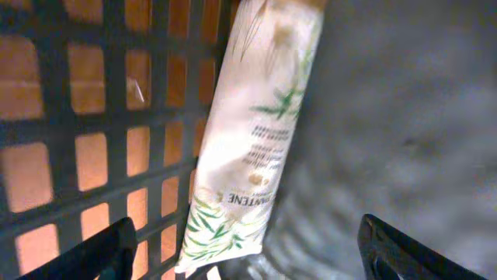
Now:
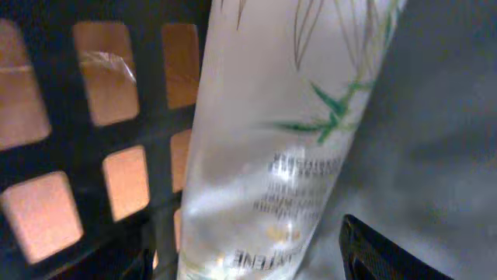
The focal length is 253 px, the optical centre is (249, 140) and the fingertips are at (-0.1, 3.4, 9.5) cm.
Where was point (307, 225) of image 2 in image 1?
[272, 174]
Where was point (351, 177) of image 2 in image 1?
[296, 154]
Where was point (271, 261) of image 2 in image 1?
[251, 199]
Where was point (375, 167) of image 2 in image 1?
[309, 145]
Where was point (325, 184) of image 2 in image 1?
[282, 145]
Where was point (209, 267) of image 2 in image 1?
[213, 204]
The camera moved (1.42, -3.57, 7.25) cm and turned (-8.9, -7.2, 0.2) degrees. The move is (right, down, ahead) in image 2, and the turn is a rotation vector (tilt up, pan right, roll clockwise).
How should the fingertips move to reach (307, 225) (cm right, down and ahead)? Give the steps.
In image 1: (272, 174)
Lens distortion: small
With the camera's turn undone = (272, 174) rotated by (8.9, 7.2, -0.2) degrees = (304, 135)
Disparity in y = 135 - 225 = -90 px
Pixels from centre = 135 - 140 = -5 px
Depth = (focal length · move down - pixels from centre · move ahead) / disparity = (253 · (-3.57) - (-5) · 7.25) / (-90) = (-903.21 - (-36.25)) / (-90) = -866.96 / (-90) = 9.6 cm
Right of the camera = (x - centre x) · depth / focal length = (307 - 249) · 9.6 / 253 = 2.2 cm
Down from the camera = (y - centre y) · depth / focal length = (225 - 140) · 9.6 / 253 = 3.2 cm
From the fingertips = (right, down, depth) - fingertips = (2.2, 3.2, 9.6) - (-0.1, 3.4, 9.5) = (2.3, -0.2, 0.1) cm
If I closed now, would that point be between the fingertips? maybe
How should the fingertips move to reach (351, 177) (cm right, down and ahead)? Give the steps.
In image 1: (296, 154)
Lens distortion: small
With the camera's turn undone = (296, 154) rotated by (8.9, 7.2, -0.2) degrees = (330, 114)
Disparity in y = 114 - 177 = -63 px
Pixels from centre = 114 - 140 = -26 px
Depth = (focal length · move down - pixels from centre · move ahead) / disparity = (253 · (-3.57) - (-26) · 7.25) / (-63) = (-903.21 - (-188.5)) / (-63) = -714.71 / (-63) = 11.3 cm
Right of the camera = (x - centre x) · depth / focal length = (351 - 249) · 11.3 / 253 = 4.6 cm
Down from the camera = (y - centre y) · depth / focal length = (177 - 140) · 11.3 / 253 = 1.7 cm
From the fingertips = (right, down, depth) - fingertips = (4.6, 1.7, 11.3) - (-0.1, 3.4, 9.5) = (4.7, -1.7, 1.8) cm
If I closed now, would that point be between the fingertips? no
